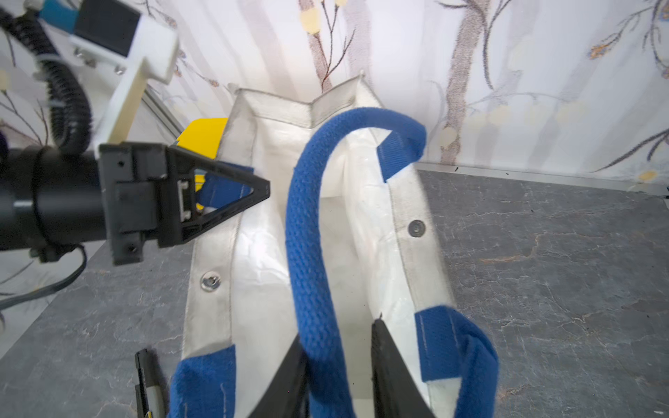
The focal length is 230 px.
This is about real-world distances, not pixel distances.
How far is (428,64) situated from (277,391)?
0.47 meters

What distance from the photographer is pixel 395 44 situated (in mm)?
399

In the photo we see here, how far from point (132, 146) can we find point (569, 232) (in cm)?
56.1

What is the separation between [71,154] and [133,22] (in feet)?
0.27

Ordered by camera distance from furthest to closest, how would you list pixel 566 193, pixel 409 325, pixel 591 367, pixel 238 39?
pixel 238 39, pixel 566 193, pixel 591 367, pixel 409 325

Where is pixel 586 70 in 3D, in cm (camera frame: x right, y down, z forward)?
(36.3, -18.2, 34.4)

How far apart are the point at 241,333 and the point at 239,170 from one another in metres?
0.12

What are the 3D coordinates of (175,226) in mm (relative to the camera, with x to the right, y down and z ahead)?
(-110, 15, 158)

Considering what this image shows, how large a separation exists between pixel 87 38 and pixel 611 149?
68.2 cm

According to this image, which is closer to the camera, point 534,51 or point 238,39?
point 534,51

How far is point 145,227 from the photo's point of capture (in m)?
0.13

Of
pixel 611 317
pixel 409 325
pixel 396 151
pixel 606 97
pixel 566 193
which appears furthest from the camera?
pixel 566 193

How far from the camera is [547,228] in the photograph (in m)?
0.40

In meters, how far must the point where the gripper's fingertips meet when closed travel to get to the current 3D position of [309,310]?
0.03

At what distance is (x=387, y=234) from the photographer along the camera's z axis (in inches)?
7.41

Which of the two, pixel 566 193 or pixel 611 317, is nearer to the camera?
pixel 611 317

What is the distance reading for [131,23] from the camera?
0.14 meters

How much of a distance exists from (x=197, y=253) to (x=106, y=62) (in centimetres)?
12.7

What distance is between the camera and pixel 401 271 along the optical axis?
173 mm

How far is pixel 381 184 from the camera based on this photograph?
0.20 meters

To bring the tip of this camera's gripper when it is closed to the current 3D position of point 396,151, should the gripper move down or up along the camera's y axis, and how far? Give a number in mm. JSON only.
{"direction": "up", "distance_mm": 87}

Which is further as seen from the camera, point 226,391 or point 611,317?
point 611,317

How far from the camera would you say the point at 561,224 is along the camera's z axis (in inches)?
15.60

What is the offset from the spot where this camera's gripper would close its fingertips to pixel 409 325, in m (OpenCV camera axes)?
(0.047, 0.026, 0.064)

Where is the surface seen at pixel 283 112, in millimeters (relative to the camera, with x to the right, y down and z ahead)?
(-54, -82, 229)

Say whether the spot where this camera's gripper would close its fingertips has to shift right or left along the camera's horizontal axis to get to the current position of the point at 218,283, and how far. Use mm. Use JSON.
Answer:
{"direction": "left", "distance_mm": 95}

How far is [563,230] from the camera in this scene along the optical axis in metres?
0.39
